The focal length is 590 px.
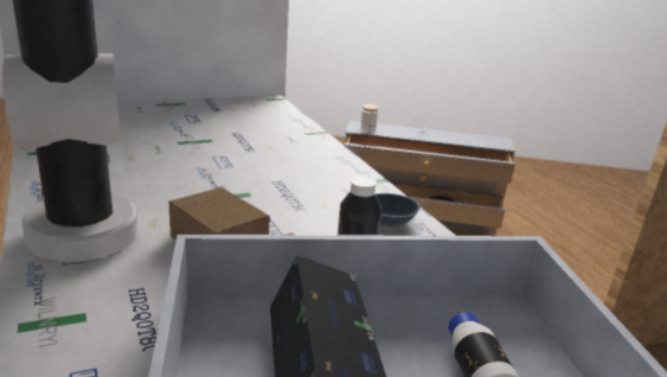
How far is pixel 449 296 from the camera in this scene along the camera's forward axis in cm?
67.9

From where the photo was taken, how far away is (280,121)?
4.091 ft

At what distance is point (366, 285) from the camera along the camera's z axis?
0.66 m

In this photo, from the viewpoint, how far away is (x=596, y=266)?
2.59 meters

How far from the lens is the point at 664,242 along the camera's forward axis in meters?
1.87

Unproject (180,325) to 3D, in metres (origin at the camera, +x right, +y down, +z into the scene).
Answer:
(-0.148, 0.132, 0.561)

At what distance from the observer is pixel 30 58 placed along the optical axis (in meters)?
0.62

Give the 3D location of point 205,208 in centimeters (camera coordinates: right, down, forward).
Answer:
(-15.9, 2.4, 73.1)

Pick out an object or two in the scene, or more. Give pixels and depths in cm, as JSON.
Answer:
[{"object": "bottle", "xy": [483, 364], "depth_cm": 51.4}, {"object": "bowl", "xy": [397, 208], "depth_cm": 87.6}, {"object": "box", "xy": [327, 365], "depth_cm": 43.3}]

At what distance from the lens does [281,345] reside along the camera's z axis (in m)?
0.51

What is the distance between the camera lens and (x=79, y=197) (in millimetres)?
682
